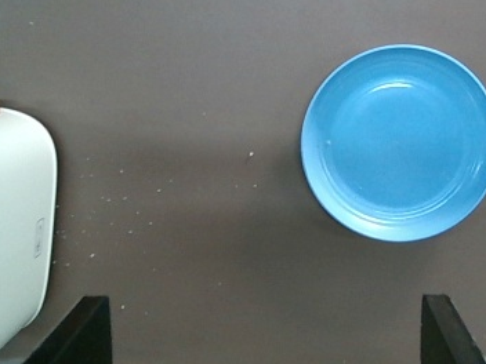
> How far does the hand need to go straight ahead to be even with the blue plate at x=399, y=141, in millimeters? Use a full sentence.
Measured along the approach axis, the fingertips are short of the blue plate at x=399, y=141 by 383 millimeters.
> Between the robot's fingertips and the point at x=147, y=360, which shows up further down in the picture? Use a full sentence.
The point at x=147, y=360 is further down in the picture.
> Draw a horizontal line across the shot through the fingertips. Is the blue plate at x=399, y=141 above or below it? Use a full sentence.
The blue plate at x=399, y=141 appears above the fingertips in the shot.
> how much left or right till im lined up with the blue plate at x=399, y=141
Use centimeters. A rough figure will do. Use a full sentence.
In the left-right direction, the blue plate at x=399, y=141 is displaced from the claw by 11 centimeters to the right.
